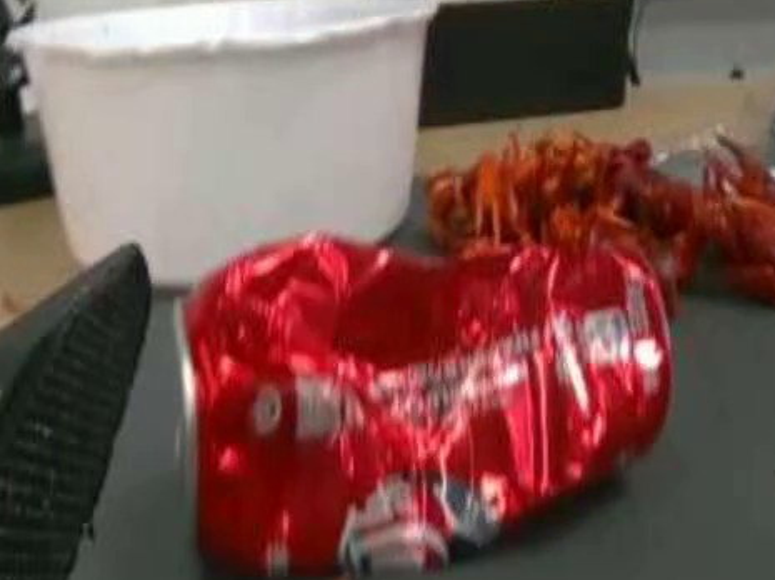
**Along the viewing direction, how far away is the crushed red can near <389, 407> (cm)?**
21.2

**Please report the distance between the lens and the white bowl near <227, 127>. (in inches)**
13.8

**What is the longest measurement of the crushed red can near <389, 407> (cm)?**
12.6

